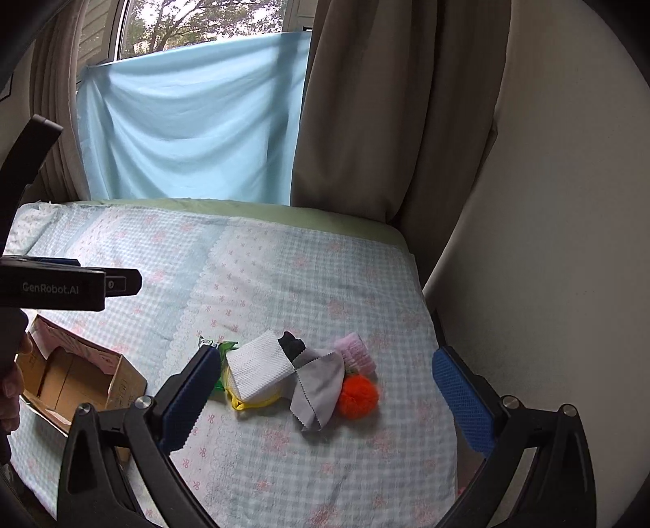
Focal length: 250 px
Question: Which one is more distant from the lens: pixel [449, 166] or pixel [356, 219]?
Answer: The more distant is pixel [356, 219].

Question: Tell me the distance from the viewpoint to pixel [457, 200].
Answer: Estimated at 26.7 inches.

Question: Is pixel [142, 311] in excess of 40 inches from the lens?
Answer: No.

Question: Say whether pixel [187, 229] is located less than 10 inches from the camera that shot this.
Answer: No.

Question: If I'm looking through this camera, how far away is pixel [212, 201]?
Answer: Estimated at 30.4 inches.

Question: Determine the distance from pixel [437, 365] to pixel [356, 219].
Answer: The distance is about 29.2 inches.

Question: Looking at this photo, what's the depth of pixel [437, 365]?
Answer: 4.2 inches or so.

